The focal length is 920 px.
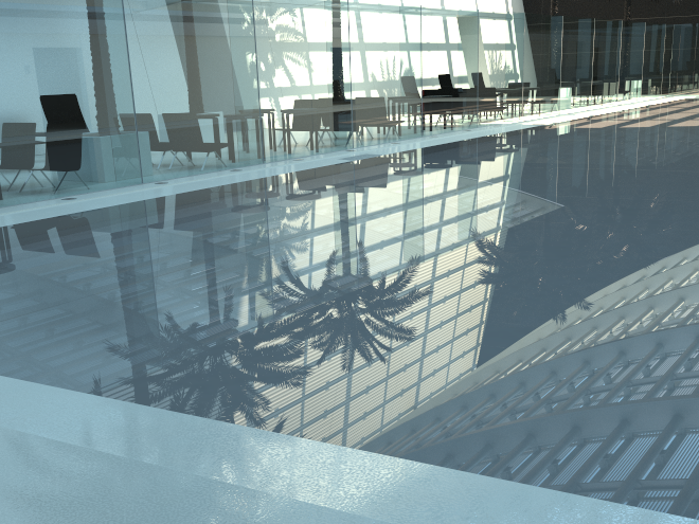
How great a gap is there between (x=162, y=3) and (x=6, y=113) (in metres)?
3.17

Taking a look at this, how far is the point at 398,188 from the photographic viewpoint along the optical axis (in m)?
12.3

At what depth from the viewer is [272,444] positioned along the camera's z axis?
3879 mm

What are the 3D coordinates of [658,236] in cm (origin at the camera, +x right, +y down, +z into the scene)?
(276, -22, 832)

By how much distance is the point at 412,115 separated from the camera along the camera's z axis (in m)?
20.0

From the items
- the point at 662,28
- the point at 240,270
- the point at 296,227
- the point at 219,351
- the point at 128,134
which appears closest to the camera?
the point at 219,351

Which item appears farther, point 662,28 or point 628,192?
point 662,28

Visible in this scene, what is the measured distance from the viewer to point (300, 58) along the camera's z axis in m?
16.5

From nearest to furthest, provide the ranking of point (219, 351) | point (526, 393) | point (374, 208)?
point (526, 393), point (219, 351), point (374, 208)

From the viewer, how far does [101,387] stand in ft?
15.5

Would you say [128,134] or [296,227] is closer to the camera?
[296,227]

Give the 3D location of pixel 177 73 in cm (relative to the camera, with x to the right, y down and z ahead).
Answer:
(-249, -269, 1393)

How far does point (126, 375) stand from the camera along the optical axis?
4.92 metres

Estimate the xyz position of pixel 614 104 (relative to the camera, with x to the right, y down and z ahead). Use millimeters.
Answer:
(8941, -5241, 31988)

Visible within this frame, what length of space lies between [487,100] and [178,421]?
65.6 ft

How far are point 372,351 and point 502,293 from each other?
1.58m

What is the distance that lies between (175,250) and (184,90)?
6124 mm

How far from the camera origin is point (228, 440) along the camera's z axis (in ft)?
12.9

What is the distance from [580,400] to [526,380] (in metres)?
0.37

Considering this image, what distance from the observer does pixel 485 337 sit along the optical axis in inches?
212

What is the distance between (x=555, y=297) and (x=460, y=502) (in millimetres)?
3218

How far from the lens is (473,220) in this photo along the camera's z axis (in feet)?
31.3

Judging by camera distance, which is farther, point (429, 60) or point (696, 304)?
point (429, 60)
